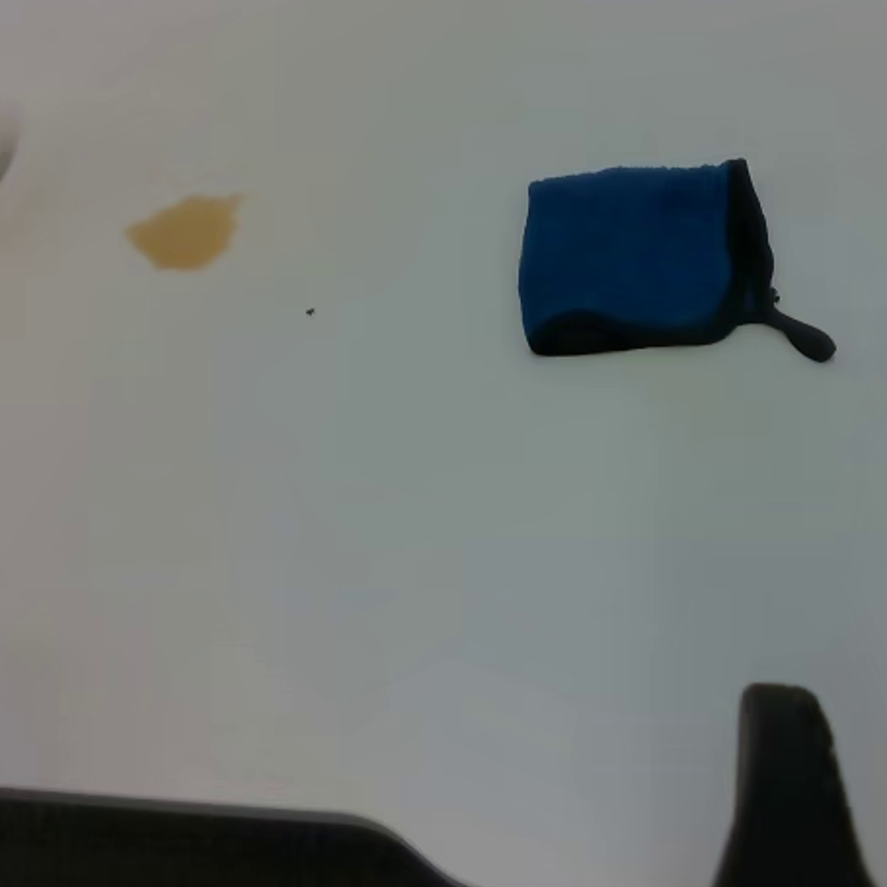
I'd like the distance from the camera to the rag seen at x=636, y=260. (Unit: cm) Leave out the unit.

59.2

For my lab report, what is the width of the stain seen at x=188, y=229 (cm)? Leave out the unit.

5.2

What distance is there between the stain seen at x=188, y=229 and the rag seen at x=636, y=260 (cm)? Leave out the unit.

24.2

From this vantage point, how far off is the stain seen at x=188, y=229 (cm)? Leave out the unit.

63.5

